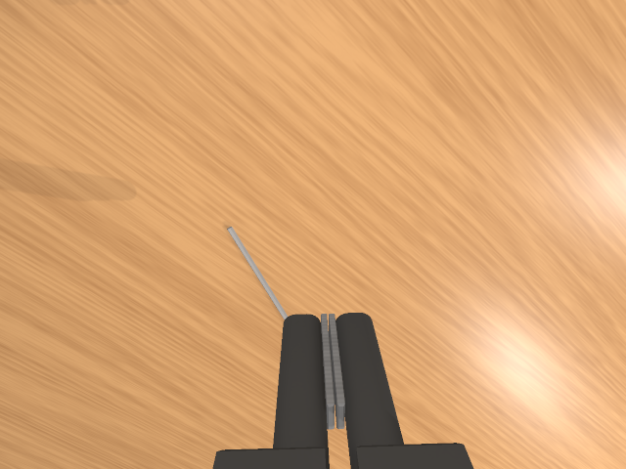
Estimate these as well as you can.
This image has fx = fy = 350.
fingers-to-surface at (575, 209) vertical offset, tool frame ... 1 cm up
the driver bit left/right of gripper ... left
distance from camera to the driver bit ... 20 cm
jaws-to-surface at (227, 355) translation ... 6 cm to the left, 9 cm down and 8 cm forward
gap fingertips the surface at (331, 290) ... 9 cm
